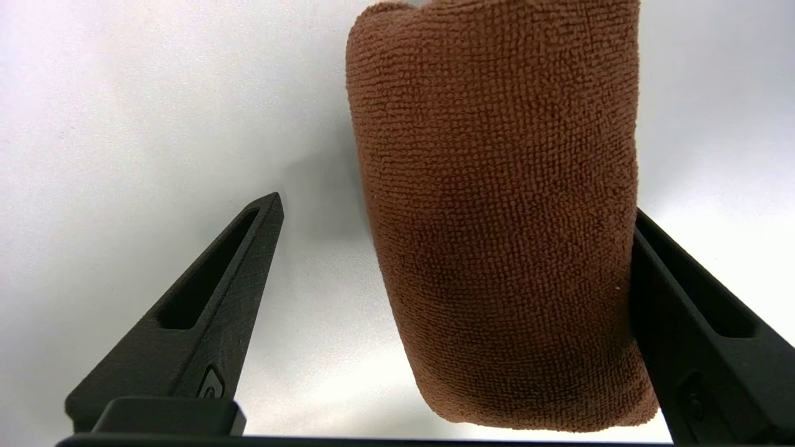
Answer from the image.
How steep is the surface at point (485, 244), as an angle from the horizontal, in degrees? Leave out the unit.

14

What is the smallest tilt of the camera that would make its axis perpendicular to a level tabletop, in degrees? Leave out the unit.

20

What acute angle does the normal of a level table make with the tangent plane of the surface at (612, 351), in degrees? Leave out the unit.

70

